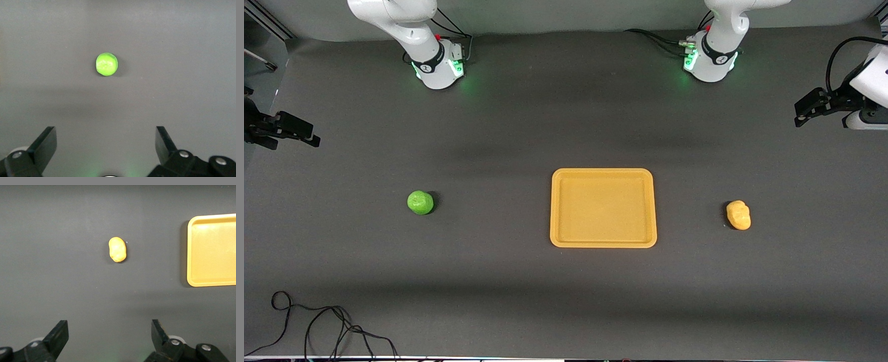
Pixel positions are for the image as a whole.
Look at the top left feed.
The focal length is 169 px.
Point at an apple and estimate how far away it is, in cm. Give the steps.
Position in the image: (106, 65)
Opposite edges: (107, 52), (107, 76)
Span in the image = 76 − 52 = 24 px
Physical span ≈ 7.8 cm
Distance = focal length × physical span ÷ span in the image = 169 × 7.8 ÷ 24 = 54.9 cm
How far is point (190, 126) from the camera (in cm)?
63.8
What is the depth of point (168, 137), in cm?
12.7
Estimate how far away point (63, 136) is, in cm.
66.9
